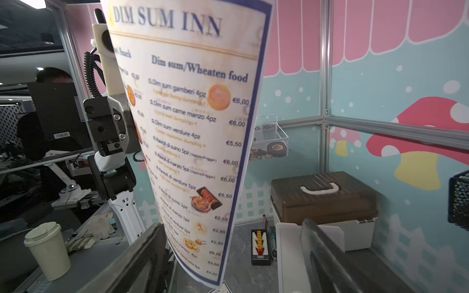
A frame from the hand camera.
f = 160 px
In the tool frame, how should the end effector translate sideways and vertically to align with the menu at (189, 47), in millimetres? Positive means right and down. -18, -90
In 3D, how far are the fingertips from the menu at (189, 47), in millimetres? 93
